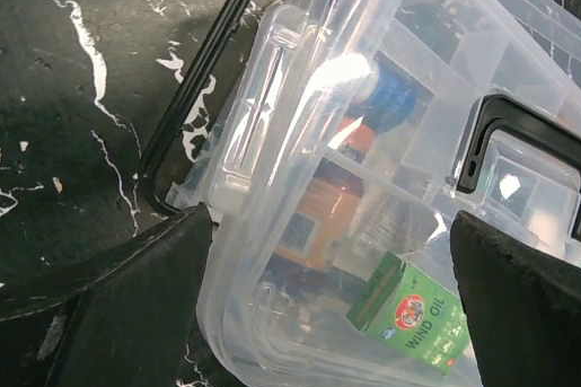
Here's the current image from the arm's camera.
How far is it from the fingertips to the green Wind Oil box near x=415, y=317?

approx. 2.6 in

